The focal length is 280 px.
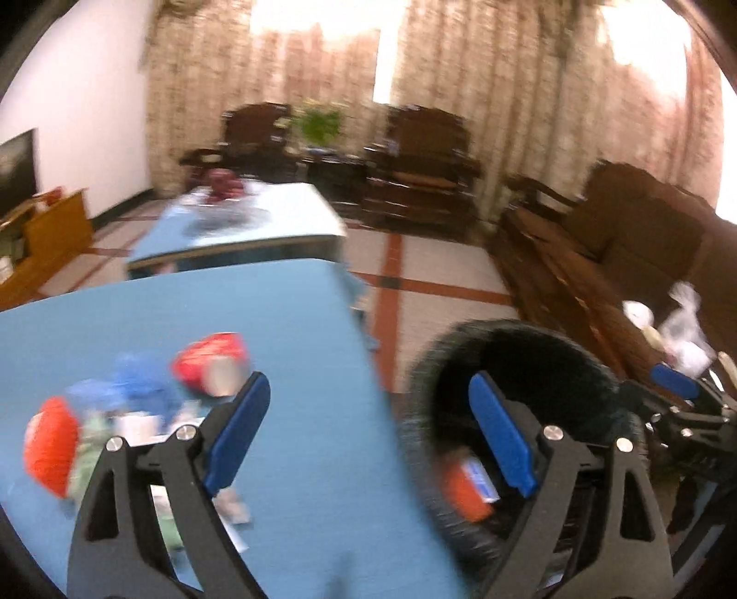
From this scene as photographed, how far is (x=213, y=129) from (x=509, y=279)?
10.531 ft

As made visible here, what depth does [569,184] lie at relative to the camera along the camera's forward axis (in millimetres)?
1908

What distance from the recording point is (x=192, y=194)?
651 mm

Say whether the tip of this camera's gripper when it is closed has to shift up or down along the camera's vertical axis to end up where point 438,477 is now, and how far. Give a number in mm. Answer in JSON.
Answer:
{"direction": "down", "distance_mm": 109}

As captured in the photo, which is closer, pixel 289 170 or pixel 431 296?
pixel 431 296

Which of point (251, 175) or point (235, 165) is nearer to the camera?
point (251, 175)

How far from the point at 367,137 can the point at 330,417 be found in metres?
2.640

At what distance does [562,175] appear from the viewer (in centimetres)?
199.3

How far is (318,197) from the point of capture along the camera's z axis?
907 millimetres

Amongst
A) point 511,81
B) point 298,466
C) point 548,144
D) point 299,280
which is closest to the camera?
point 298,466

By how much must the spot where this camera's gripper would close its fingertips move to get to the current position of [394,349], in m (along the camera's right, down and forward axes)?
(0.088, 0.141, 0.918)

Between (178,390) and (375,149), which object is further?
(375,149)

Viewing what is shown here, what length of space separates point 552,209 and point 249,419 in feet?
6.717

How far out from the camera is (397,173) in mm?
1946

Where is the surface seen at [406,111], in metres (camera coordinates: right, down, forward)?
(0.314, -1.683, 2.087)

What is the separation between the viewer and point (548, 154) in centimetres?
214.1

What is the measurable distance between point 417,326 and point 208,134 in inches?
120.46

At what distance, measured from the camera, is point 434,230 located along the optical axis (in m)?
2.030

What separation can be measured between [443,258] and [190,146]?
308.4 cm

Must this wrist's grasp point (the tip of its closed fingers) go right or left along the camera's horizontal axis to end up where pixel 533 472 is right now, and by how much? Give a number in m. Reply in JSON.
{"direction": "right", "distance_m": 0.042}

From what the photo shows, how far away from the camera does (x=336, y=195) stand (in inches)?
87.89

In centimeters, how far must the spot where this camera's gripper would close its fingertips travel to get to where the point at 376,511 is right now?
15.8

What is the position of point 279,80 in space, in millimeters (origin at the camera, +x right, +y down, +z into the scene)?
(-885, -2152, 2020)

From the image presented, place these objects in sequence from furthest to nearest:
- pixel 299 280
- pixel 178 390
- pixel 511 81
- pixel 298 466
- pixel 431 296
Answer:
1. pixel 511 81
2. pixel 431 296
3. pixel 299 280
4. pixel 178 390
5. pixel 298 466

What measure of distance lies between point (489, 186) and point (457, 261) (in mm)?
1281

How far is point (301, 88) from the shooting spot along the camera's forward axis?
6.792 feet

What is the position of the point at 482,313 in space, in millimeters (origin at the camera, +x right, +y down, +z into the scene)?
(538, 53, 1282)
